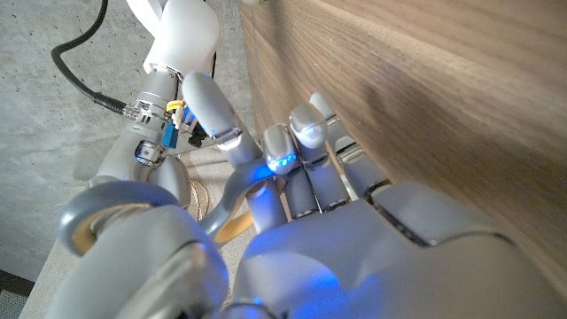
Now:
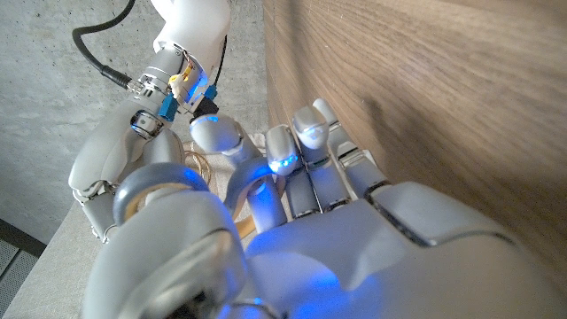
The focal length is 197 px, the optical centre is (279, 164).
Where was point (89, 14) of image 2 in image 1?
[53, 33]
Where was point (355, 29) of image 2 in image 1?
[346, 53]
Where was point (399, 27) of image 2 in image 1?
[392, 59]
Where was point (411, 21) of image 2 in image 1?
[404, 55]
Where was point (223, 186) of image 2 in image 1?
[217, 195]
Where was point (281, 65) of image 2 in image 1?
[265, 72]
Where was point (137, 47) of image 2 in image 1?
[111, 64]
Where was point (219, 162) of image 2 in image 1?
[209, 172]
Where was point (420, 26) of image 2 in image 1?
[414, 61]
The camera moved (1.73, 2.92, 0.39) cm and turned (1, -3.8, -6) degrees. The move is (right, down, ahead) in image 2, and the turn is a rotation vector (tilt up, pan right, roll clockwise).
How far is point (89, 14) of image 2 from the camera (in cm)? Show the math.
Match in image 1: (53, 33)
Lens distortion: small, but non-square pixels can throw off triangulation
Depth by eye ≈ 62.8 cm
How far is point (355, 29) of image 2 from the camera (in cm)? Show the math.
Match in image 1: (346, 53)
Lens distortion: small, but non-square pixels can throw off triangulation
Depth by eye ≈ 19.3 cm
